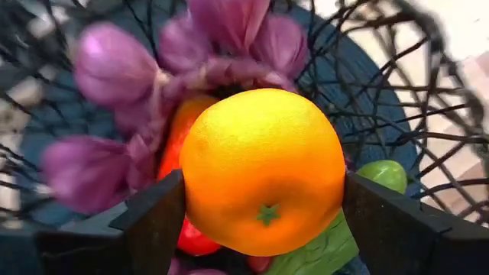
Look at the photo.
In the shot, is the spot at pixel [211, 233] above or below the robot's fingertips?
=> below
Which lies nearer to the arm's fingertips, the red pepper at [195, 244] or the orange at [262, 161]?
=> orange
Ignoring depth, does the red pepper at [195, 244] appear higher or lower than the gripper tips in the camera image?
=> lower
